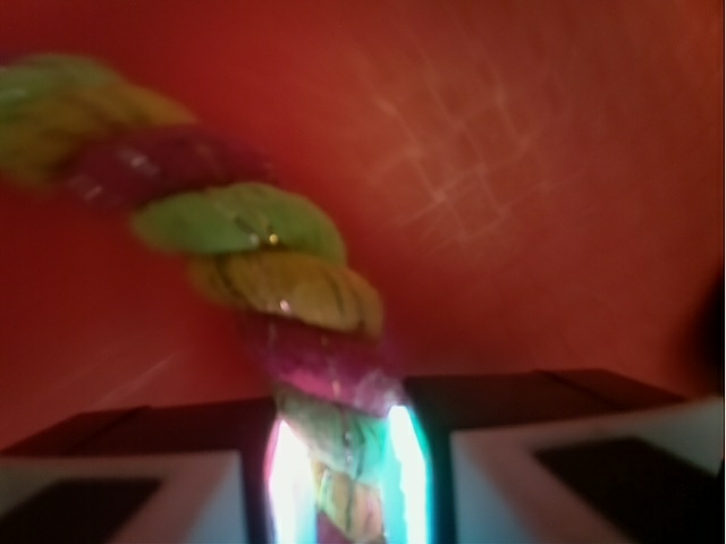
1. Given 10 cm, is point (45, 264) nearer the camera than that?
Yes.
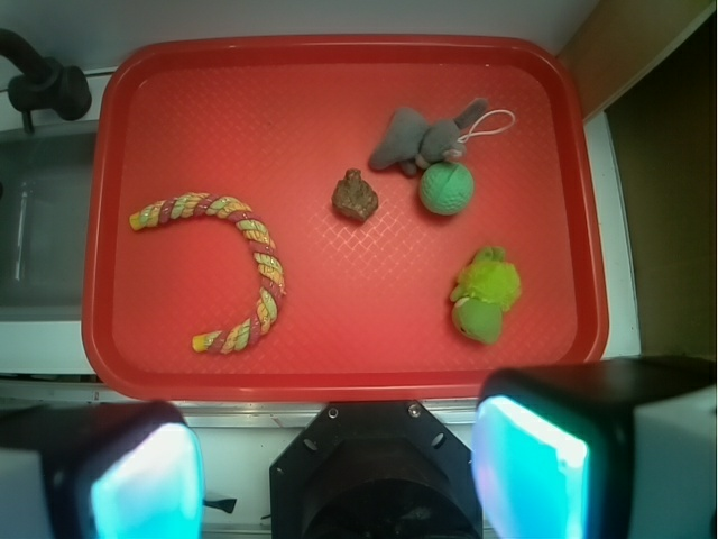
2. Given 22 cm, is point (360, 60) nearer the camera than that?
No.
